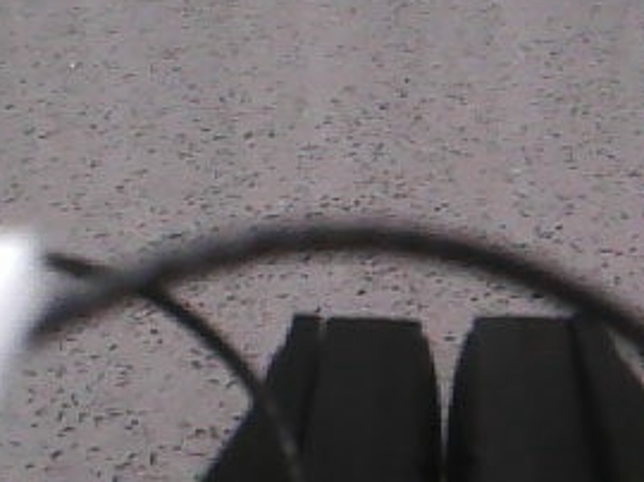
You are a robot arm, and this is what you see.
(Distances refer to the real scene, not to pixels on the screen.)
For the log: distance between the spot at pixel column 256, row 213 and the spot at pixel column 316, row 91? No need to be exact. ~80 mm
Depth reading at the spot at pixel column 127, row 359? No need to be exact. ~260 mm
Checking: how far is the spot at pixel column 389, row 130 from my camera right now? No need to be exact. ~352 mm
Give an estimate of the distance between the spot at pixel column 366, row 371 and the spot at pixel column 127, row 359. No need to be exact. ~163 mm
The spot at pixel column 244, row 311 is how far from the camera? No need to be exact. ~273 mm
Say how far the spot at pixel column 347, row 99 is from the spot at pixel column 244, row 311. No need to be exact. ~120 mm
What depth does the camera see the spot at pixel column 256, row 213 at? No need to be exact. ~312 mm
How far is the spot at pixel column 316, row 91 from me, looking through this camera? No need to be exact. ~380 mm
